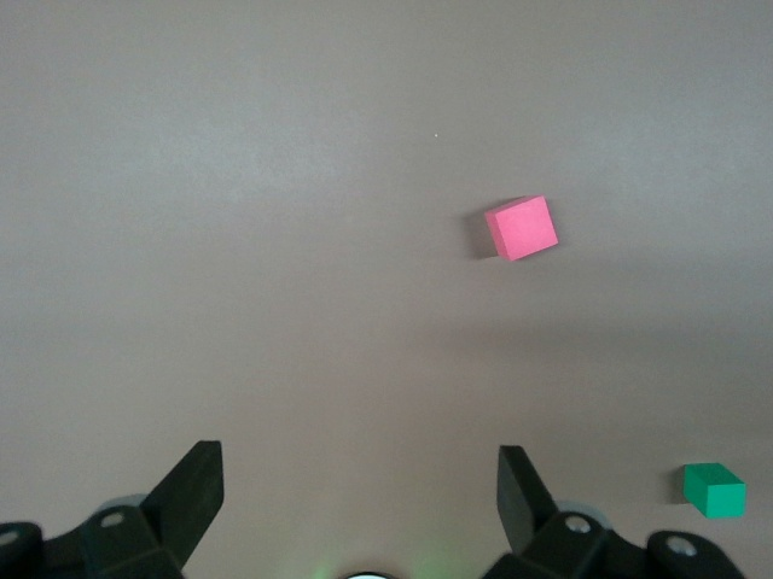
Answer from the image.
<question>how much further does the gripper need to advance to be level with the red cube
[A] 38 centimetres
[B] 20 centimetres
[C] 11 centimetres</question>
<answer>A</answer>
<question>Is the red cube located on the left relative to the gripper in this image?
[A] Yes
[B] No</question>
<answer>B</answer>
